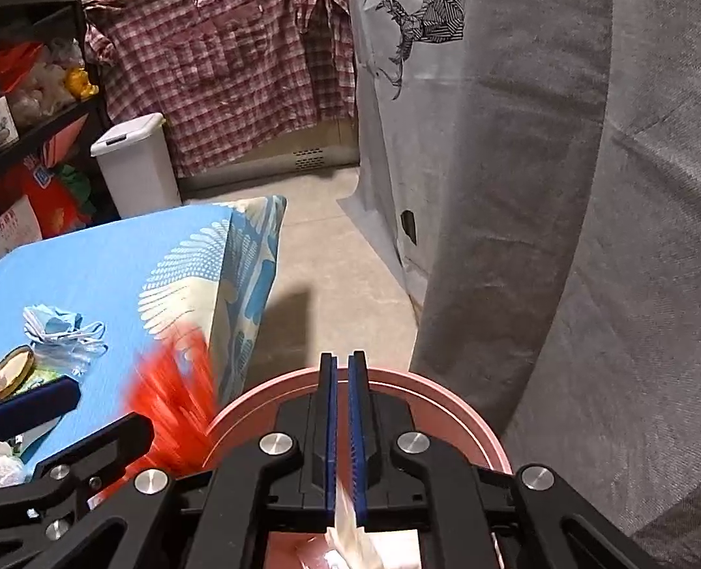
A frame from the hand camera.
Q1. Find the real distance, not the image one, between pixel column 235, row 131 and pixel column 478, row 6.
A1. 1.099 metres

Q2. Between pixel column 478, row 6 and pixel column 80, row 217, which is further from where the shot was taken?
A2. pixel column 80, row 217

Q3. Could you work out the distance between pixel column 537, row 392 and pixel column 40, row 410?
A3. 0.362 metres

